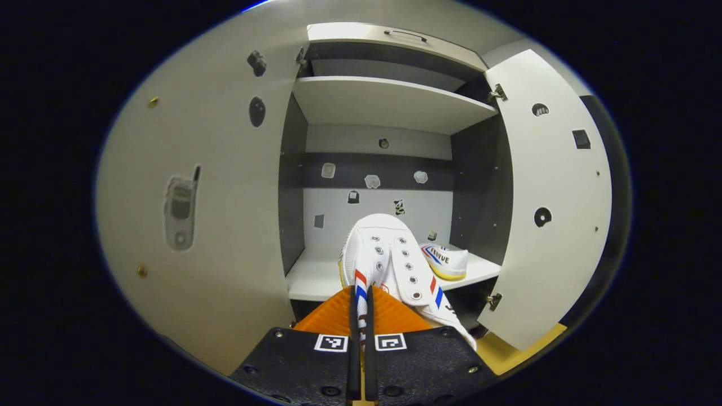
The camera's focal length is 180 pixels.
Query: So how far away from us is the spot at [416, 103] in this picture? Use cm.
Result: 36.3 cm
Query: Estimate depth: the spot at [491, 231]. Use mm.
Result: 359 mm
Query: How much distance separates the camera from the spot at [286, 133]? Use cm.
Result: 30.5 cm
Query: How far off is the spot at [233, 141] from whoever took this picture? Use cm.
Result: 12.1 cm
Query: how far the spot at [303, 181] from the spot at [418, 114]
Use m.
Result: 0.389 m
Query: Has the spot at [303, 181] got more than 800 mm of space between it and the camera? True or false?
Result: False
